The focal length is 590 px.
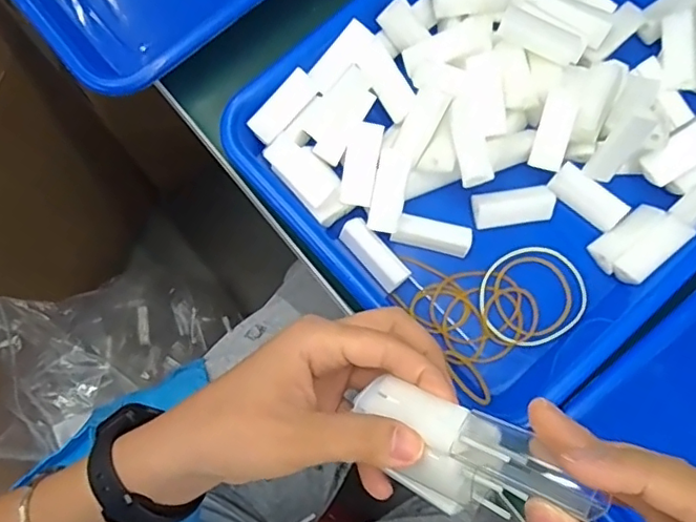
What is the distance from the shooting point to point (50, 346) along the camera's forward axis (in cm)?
72.7

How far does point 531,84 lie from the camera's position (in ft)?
1.12

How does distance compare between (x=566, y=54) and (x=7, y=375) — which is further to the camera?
(x=7, y=375)

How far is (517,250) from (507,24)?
0.433ft

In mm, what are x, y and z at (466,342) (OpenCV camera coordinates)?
(68, 47, 341)

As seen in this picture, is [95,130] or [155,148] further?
[155,148]

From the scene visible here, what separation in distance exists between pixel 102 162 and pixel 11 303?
22.4 cm

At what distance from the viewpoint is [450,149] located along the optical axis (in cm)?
34.0

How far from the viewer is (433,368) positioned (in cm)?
24.8

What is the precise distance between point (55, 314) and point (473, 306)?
54.9cm

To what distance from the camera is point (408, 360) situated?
0.822 ft

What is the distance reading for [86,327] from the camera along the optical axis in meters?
0.77

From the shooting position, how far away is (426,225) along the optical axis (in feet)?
1.11

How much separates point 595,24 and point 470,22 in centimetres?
7.3

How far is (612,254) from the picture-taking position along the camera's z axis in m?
0.35

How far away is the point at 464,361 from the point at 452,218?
0.278ft

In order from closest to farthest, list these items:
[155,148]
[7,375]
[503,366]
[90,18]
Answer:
[503,366] → [90,18] → [7,375] → [155,148]

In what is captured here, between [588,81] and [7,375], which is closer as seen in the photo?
[588,81]

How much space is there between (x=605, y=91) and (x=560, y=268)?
102mm

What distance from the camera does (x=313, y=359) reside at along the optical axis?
258 millimetres

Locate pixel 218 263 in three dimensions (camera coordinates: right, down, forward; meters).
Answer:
(-0.232, 0.004, 1.058)

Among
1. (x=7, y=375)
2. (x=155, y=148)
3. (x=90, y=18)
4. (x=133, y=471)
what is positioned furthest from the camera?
(x=155, y=148)

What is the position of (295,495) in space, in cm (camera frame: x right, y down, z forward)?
(-4.5, 20.2, 50.3)
